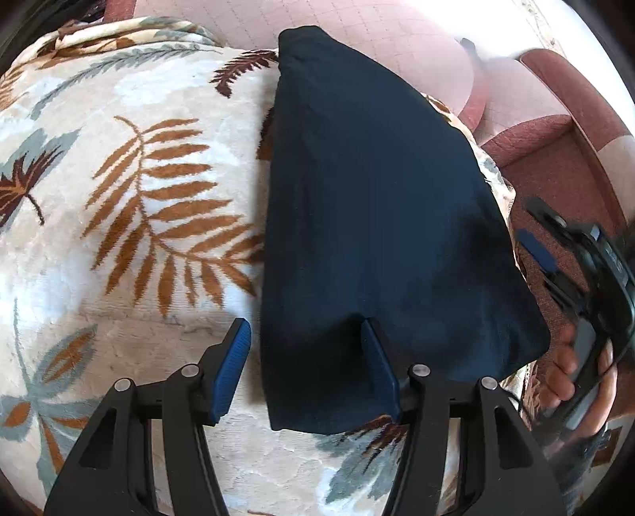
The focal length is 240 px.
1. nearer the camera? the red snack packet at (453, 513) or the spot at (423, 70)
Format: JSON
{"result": null}
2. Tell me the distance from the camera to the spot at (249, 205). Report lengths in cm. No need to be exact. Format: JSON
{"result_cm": 16}
